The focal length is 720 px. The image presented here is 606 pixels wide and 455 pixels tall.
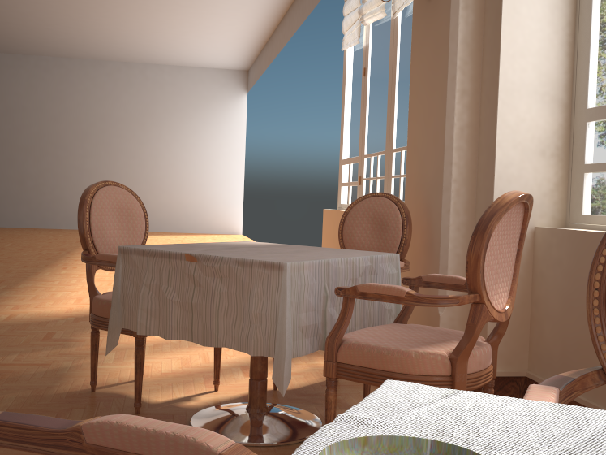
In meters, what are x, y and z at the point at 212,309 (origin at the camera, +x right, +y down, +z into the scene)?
(-0.30, 0.27, 2.40)

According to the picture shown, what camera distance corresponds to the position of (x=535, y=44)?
10.4ft

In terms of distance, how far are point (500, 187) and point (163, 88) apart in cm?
1489

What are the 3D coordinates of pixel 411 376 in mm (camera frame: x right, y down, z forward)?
(328, 449, 2184)

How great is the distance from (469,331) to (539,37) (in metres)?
1.61

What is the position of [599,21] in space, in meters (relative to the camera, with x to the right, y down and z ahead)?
(1.25, -0.87, 3.04)

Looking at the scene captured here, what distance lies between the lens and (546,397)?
3.16 feet

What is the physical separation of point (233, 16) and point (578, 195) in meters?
10.1

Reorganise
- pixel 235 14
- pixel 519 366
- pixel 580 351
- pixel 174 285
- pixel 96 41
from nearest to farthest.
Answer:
pixel 174 285 < pixel 580 351 < pixel 519 366 < pixel 235 14 < pixel 96 41

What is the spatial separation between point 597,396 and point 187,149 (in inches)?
601

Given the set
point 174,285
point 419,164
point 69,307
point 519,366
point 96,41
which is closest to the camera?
point 174,285

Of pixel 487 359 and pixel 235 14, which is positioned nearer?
pixel 487 359

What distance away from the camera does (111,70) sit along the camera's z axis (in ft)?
55.3

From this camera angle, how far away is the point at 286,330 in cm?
223

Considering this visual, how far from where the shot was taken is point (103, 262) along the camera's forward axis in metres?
2.95

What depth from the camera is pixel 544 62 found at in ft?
10.4

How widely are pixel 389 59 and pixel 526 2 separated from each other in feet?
9.06

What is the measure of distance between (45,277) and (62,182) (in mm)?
10085

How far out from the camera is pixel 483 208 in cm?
326

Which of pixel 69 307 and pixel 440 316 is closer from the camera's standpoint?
pixel 440 316

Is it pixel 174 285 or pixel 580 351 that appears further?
pixel 580 351

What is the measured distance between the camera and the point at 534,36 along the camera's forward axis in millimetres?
3161

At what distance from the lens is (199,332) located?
96.2 inches
